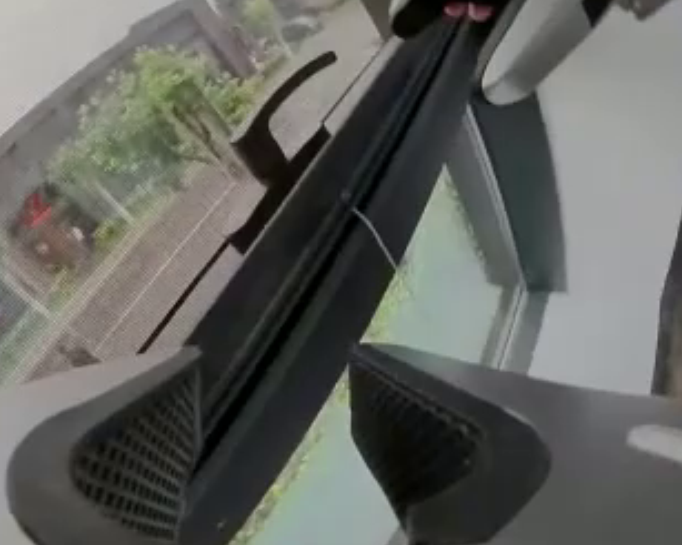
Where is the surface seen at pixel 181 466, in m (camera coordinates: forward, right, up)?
(0.080, -0.039, -0.053)

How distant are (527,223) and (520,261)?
14.1cm

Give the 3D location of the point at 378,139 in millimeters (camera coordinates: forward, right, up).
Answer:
(251, 32, 103)

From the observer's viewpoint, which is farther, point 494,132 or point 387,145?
point 494,132

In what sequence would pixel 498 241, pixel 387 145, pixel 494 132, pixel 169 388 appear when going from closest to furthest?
pixel 169 388 < pixel 387 145 < pixel 494 132 < pixel 498 241

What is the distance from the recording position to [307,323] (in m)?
0.209

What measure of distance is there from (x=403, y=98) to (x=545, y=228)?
2.010 ft

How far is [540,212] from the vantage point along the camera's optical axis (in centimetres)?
69.6

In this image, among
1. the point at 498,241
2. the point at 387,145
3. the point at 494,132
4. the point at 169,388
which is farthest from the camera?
the point at 498,241

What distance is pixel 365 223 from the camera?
23.8cm

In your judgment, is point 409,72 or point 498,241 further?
point 498,241

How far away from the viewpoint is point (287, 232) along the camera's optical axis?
0.206 m

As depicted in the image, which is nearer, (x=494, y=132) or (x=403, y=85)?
(x=403, y=85)

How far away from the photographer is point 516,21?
4.14 inches

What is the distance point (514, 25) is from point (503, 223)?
0.719 metres

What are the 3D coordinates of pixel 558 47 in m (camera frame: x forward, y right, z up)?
(0.116, 0.100, 0.089)

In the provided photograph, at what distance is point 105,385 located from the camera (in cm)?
5.7

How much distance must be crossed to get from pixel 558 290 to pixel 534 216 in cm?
28.8

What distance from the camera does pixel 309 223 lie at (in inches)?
8.39

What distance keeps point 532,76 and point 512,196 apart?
0.629 m

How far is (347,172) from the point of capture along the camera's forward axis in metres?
0.232

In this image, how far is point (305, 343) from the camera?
20.8 centimetres

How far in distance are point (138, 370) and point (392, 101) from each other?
274mm
